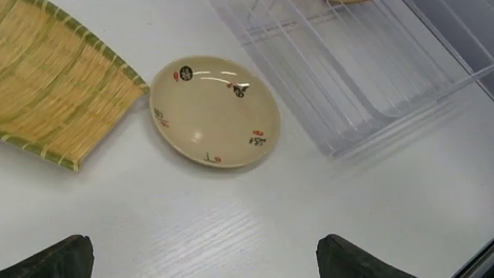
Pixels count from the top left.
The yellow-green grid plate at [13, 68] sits 41.6 cm from the camera.
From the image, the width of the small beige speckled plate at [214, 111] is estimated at 15.1 cm.
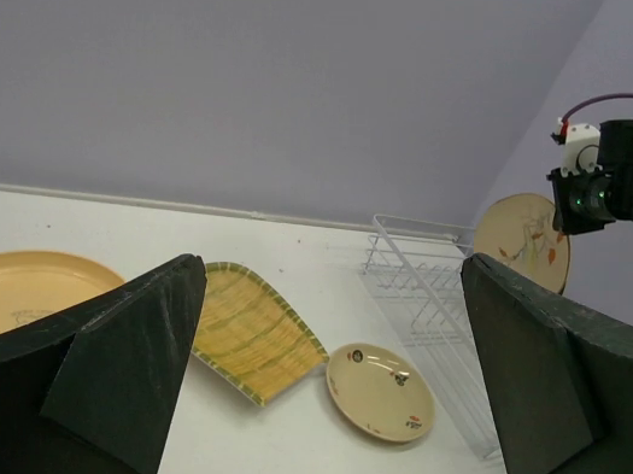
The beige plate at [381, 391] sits 61.5 cm from the camera.
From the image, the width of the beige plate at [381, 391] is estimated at 15.2 cm.
